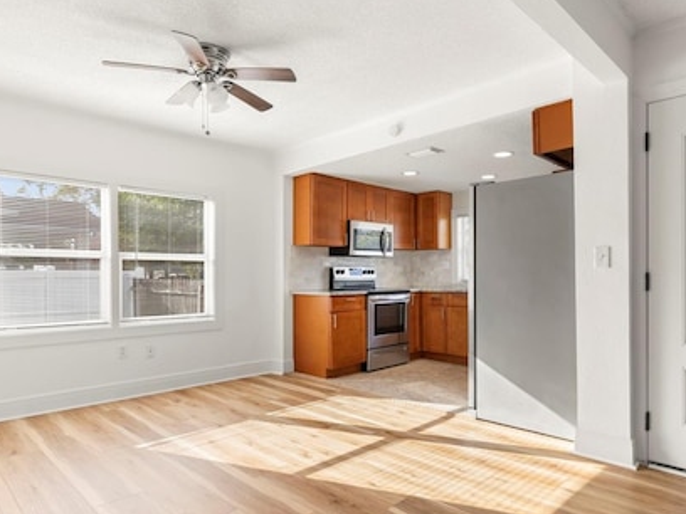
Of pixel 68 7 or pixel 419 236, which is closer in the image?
pixel 68 7

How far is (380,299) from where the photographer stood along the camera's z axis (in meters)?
5.65

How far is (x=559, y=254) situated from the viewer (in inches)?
125

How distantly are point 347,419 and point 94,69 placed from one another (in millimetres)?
3000

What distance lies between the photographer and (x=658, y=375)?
8.51ft

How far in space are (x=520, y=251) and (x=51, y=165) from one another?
375 centimetres

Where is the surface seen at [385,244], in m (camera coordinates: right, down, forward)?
(0.57, -0.15, 6.24)

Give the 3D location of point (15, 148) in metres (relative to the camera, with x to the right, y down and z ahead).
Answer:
(-2.52, -0.83, 3.93)

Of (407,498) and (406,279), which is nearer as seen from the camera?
(407,498)

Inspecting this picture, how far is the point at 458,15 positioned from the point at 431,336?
4.38 metres

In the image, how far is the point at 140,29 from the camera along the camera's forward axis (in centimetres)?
279

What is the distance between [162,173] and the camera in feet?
15.4

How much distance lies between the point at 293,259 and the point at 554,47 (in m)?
3.48

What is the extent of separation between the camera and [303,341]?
5374mm

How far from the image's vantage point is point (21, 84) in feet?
11.9

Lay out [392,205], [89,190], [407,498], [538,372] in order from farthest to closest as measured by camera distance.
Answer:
[392,205] → [89,190] → [538,372] → [407,498]

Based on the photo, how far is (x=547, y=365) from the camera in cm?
321

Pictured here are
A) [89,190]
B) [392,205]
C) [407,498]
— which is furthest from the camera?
[392,205]

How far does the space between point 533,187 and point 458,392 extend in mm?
2112

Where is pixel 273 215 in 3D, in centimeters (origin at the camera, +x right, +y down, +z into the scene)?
(-77, -45, 554)

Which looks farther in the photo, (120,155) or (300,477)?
(120,155)

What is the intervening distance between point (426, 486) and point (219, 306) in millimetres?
3198

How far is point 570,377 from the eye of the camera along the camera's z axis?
3.08 metres
